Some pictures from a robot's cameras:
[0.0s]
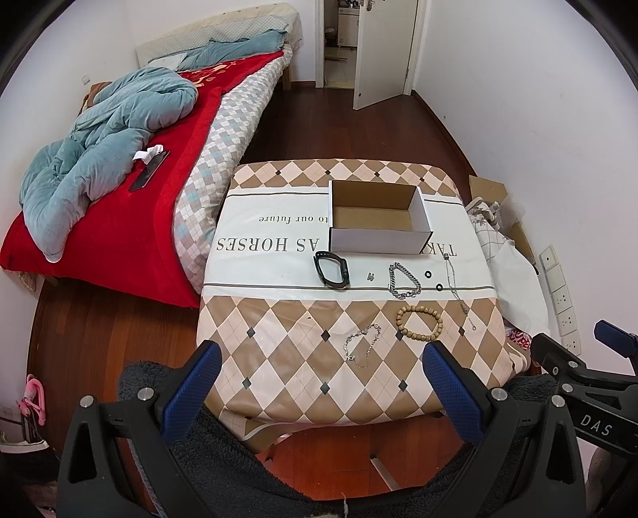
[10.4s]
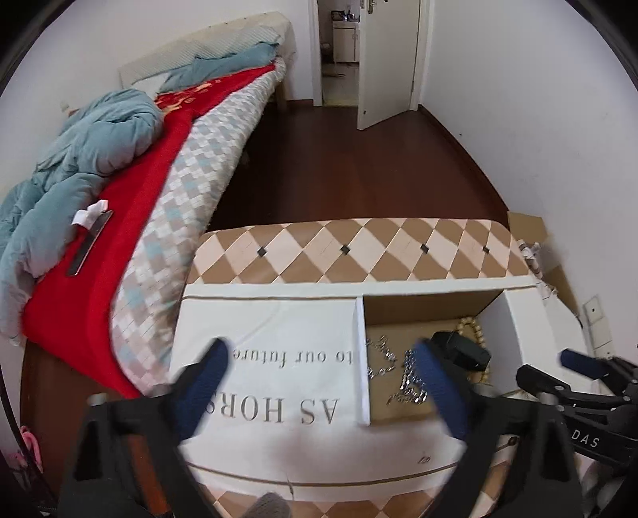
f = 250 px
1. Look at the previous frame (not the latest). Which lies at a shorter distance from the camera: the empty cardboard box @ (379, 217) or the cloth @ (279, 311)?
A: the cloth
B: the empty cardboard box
A: the cloth
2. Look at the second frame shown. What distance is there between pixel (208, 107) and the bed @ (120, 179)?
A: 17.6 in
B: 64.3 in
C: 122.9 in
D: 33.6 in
A: 17.6 in
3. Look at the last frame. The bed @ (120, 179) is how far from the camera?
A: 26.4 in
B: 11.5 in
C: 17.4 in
C: 17.4 in
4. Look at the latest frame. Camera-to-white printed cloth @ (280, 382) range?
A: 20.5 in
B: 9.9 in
B: 9.9 in
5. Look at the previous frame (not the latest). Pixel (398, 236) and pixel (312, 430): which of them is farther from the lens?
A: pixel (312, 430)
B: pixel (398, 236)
A: pixel (312, 430)
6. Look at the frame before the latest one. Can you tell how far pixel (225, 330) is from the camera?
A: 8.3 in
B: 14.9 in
B: 14.9 in
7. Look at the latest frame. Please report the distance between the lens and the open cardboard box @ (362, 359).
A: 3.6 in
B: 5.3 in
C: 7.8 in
C: 7.8 in
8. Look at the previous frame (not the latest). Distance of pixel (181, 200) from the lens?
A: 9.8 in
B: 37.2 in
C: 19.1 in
C: 19.1 in
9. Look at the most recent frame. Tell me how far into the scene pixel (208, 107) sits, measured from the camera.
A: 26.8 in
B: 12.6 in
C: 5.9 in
A: 26.8 in
